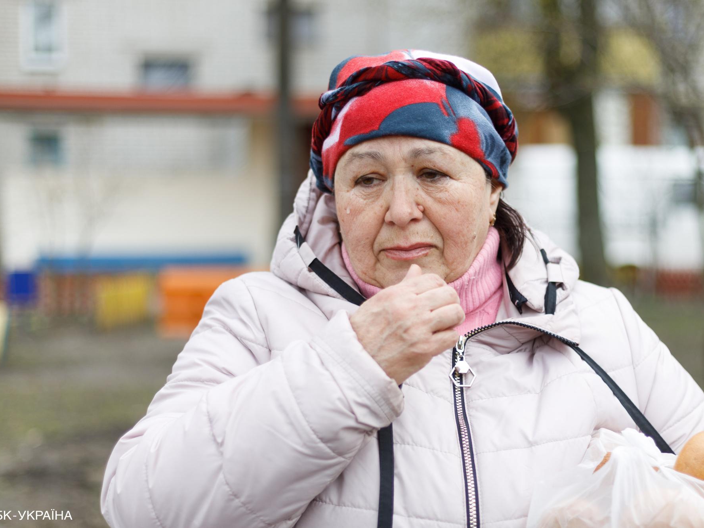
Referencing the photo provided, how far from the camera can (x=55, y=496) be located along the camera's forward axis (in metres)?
4.22

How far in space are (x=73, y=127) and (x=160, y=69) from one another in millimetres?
2451

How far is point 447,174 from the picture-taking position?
1.65 m

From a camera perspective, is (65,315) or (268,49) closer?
(65,315)

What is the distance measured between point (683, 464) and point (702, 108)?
3.54m

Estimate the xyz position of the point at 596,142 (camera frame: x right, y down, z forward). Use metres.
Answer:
(3.03, -1.51, 8.94)

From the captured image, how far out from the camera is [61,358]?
8.26 metres

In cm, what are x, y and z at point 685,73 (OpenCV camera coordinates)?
(195, -112, 422)

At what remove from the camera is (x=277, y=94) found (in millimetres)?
5105

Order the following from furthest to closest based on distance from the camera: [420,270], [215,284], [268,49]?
[268,49]
[215,284]
[420,270]

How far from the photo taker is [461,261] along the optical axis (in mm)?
1713

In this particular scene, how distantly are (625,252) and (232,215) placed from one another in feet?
24.1

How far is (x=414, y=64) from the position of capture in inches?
64.5

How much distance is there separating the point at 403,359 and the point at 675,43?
3819 millimetres

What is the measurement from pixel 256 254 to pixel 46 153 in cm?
607

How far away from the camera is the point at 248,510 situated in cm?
133

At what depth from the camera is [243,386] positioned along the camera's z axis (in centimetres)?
139

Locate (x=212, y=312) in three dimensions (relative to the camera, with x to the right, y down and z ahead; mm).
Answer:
(-328, 115, 1714)

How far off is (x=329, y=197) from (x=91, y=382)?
19.2 ft

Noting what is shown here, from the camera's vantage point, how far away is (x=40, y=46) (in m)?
16.3

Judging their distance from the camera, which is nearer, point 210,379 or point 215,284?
point 210,379

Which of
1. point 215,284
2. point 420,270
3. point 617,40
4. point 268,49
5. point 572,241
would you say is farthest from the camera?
point 268,49

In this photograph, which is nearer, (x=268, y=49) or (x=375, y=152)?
(x=375, y=152)
